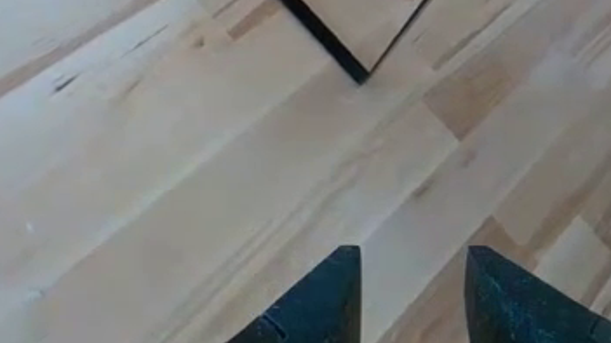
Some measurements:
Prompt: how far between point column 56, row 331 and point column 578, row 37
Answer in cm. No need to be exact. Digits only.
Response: 38

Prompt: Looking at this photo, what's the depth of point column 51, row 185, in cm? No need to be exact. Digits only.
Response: 29

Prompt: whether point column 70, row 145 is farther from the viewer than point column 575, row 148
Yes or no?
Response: no

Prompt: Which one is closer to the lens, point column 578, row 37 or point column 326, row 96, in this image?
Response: point column 326, row 96

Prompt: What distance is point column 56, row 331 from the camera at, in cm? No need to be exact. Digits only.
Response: 28

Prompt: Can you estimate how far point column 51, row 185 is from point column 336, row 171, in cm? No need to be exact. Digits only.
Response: 15

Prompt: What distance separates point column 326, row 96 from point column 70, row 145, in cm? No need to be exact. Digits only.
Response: 14

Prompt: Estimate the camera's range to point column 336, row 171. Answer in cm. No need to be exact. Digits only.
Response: 33

